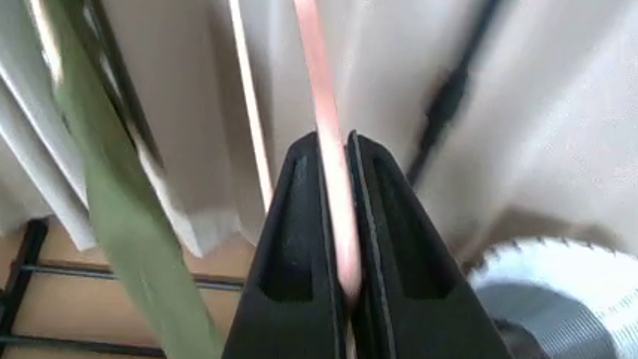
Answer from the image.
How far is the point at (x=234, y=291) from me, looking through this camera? It's 42.5 in away.
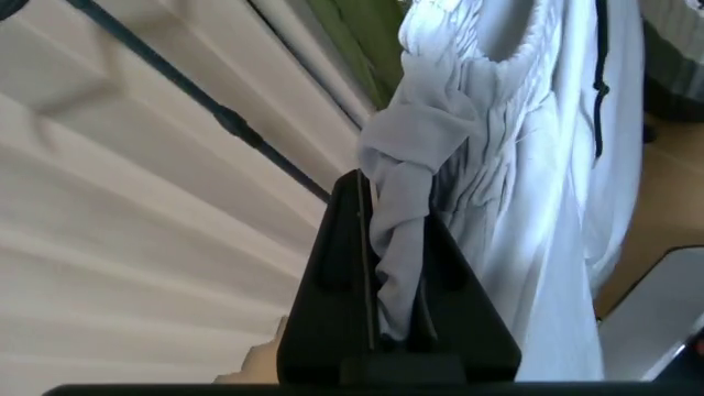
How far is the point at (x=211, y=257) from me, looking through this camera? It's 40.9 in away.
